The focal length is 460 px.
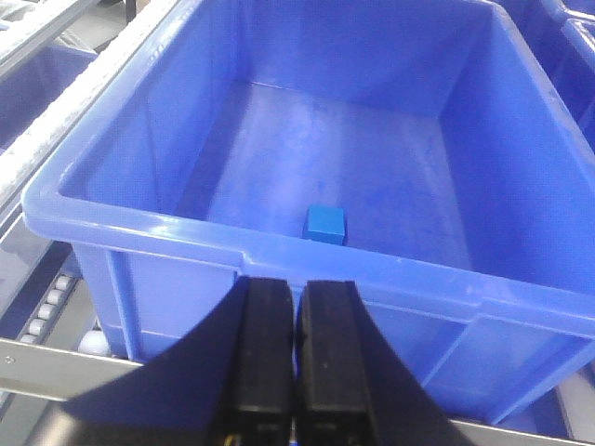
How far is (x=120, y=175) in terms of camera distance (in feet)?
1.036

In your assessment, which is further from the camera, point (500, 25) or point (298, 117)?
point (298, 117)

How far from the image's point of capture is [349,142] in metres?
0.600

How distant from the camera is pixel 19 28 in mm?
713

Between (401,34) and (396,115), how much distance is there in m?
0.112

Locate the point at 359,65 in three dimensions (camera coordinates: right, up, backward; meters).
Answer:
(0.099, 0.188, -0.633)

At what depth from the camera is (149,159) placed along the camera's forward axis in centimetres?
36.7

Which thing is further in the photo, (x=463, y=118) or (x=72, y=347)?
(x=463, y=118)

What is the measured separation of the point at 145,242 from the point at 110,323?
110mm

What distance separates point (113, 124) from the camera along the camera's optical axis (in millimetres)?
294

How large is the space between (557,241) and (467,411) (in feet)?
0.460

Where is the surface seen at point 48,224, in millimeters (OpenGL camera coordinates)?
(-118, -11, -230)

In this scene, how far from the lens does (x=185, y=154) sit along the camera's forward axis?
476mm

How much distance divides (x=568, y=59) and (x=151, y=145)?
0.502m

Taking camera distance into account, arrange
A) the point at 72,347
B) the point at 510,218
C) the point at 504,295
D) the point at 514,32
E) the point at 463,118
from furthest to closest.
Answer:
the point at 463,118 → the point at 514,32 → the point at 510,218 → the point at 72,347 → the point at 504,295

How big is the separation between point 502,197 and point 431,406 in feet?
1.351

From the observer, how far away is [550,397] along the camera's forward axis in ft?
1.198

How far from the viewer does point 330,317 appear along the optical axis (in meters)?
0.096

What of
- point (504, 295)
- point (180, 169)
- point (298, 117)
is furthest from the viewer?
point (298, 117)

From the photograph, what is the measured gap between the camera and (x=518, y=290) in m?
0.241

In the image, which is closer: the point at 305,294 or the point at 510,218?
the point at 305,294

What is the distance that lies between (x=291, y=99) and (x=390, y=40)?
0.503 ft

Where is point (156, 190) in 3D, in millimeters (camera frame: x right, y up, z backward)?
(-113, 11, -399)
